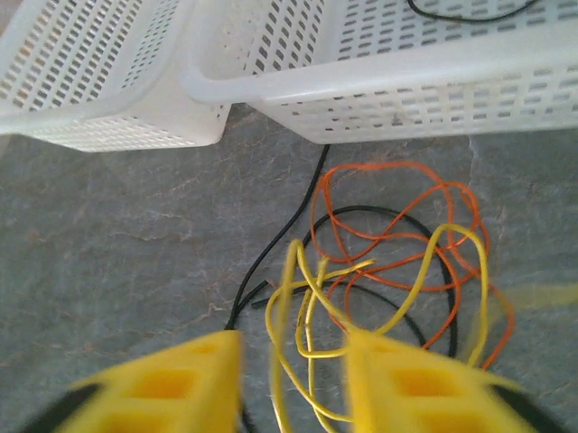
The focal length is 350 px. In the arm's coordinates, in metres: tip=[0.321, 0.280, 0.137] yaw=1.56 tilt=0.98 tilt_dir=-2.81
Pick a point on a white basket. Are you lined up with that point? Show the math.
White basket: at (340, 69)
Going straight down, the gripper lands at: (392, 364)
Offset right in the image: about 0.017 m (as if seen from straight overhead; perspective puts the point's pixel left of the landing spot)
Offset up in the image: about 0.102 m
Image right, in the arm's axes = (cos(yaw), sin(yaw)) = (cos(1.56), sin(1.56)) = (0.011, 1.000)
Image up, in the arm's axes = (-sin(yaw), cos(yaw)) = (-1.000, 0.011)
Move = offset right * image right + offset up * image up = 0.017 * (0.011, 1.000) + 0.102 * (-1.000, 0.011) = (-0.102, 0.018) m
Goal = tip + move = (0.321, 0.280) + (-0.102, 0.018) = (0.219, 0.298) m
Distance to move = sqrt((-0.102)^2 + 0.018^2) = 0.104 m
Lined up (within 0.02 m)? 0.104 >= 0.02, so no
